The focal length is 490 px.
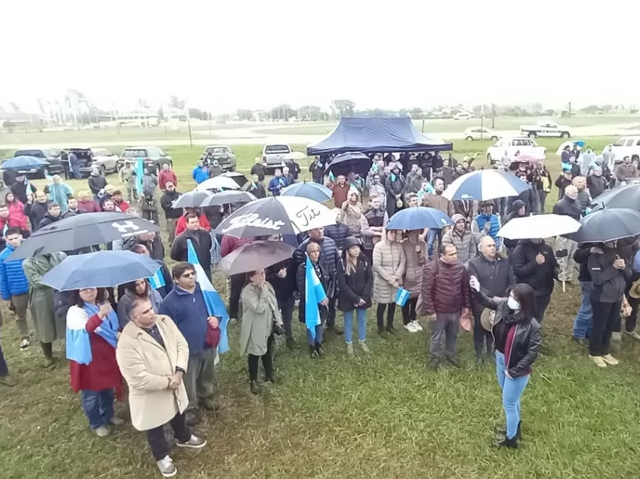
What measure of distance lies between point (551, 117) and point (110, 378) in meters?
76.6

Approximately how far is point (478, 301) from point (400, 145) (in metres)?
12.1

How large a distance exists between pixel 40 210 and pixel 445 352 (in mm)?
8194

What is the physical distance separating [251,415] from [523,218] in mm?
3712

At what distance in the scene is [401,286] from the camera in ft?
20.3

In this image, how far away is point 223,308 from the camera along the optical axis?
506 cm

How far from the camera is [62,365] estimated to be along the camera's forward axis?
626cm

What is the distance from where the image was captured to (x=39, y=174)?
25.5m

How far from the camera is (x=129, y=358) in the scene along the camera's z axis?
3.77 meters

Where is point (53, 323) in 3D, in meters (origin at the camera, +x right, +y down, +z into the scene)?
(-3.03, 0.96, 5.86)

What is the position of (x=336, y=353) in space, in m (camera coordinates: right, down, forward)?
(0.22, 1.44, 6.24)

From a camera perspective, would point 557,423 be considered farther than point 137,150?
No

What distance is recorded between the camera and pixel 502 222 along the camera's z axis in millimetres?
8670

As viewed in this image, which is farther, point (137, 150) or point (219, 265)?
point (137, 150)

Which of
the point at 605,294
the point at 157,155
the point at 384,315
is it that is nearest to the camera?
the point at 605,294

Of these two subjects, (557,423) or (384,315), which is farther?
(384,315)

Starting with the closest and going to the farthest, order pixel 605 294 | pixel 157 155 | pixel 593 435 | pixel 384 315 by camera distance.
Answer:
1. pixel 593 435
2. pixel 605 294
3. pixel 384 315
4. pixel 157 155

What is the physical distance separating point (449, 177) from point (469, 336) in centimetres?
902

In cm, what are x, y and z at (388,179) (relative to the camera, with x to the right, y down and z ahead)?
(201, -175, 1400)

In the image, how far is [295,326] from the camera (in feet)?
23.1

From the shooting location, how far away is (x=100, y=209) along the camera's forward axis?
9.50 m

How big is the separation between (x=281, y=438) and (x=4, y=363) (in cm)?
351

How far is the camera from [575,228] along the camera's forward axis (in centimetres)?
514
